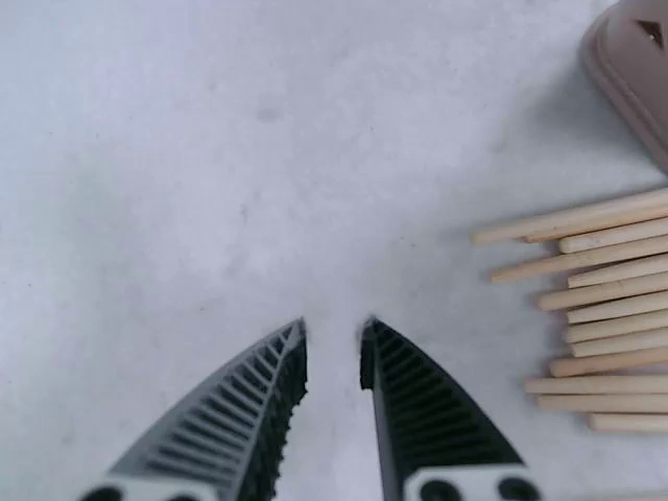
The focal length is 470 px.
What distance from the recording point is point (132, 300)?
0.170 meters

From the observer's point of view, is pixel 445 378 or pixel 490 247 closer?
pixel 445 378

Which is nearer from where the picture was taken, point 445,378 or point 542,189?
point 445,378

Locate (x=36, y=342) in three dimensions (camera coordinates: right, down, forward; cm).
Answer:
(-10.6, 3.6, 17.5)

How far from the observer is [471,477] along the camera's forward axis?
0.259 ft

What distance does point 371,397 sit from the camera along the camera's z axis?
15.4 cm

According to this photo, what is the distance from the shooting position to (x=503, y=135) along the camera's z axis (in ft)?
0.505

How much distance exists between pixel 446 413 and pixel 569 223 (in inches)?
3.10

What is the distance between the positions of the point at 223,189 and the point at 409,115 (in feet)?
0.226

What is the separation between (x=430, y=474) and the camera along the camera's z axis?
7.9 centimetres

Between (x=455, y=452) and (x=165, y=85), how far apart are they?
15.3 centimetres

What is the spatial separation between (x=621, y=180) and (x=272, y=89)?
0.117 metres

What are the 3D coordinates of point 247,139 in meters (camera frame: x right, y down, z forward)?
(-0.027, -0.037, 0.167)

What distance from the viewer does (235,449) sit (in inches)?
3.48

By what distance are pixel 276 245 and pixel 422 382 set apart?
74 millimetres

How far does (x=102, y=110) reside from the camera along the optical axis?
0.581 feet

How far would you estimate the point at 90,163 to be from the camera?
0.176 meters

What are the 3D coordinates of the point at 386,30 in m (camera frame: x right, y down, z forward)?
(0.021, -0.073, 0.162)

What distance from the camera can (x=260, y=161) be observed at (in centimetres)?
16.6
